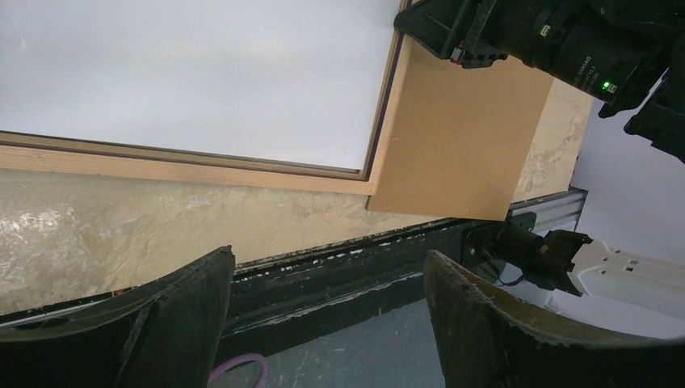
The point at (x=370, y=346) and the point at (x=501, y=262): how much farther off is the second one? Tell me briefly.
9.2 cm, approximately.
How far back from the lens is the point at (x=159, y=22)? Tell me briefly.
Maybe 24.9 cm.
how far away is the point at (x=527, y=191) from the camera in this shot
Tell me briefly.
Roughly 61.5 cm from the viewpoint.
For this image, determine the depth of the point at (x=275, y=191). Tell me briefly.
Maybe 34.3 cm.
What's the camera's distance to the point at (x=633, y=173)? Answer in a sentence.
It's 66.9 cm away.
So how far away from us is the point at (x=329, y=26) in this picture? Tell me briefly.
32.0 cm.
